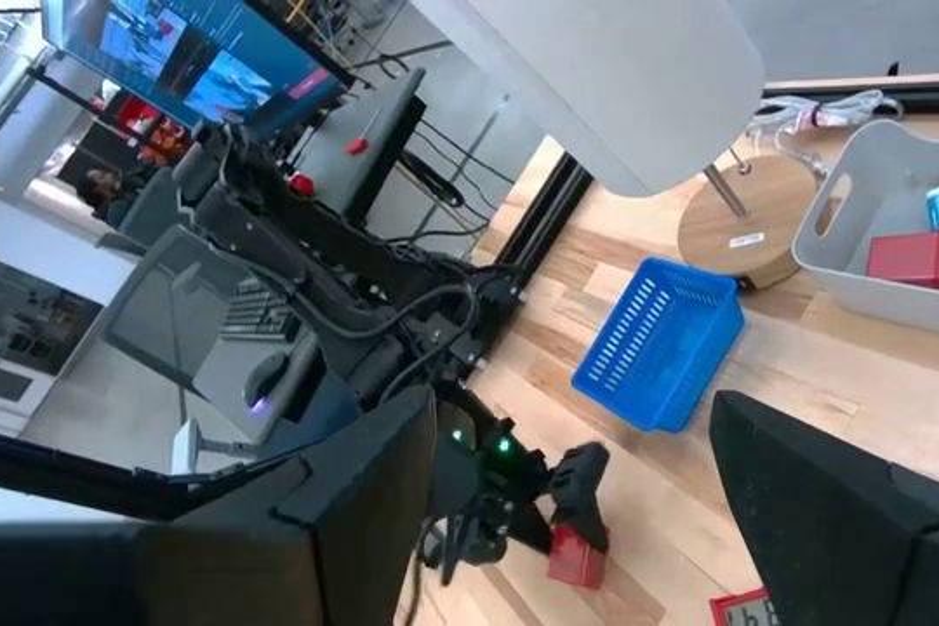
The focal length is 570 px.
[request] To carry something from the red charger block near 578,562 over to the red plug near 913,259, which direction in the camera image does the arm travel, right or left?
[reply] Right
[request] Which would a vertical shutter slit moving right-to-left across the frame expose last, the red charger block near 578,562 or the red plug?
[reply] The red charger block
[request] A graduated filter darkens the photo progressively toward its bottom edge. Which of the red plug or the red charger block near 578,562 gets darkened more?
[reply] The red charger block
